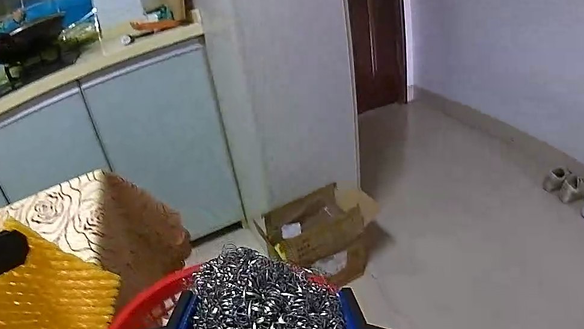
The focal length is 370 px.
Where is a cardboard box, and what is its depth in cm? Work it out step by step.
Location: (331, 218)
Endpoints: (264, 218), (365, 241)
Apparent span = sqrt((365 - 264)^2 + (241 - 218)^2) = 104 px
True span ≈ 30.7 cm
Distance from the camera = focal length * true span / apparent span = 370 * 30.7 / 104 = 109.2 cm
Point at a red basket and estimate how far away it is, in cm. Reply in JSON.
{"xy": [151, 307], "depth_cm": 30.0}
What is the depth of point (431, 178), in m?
1.497
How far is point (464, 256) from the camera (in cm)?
112.0
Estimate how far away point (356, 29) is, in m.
1.845
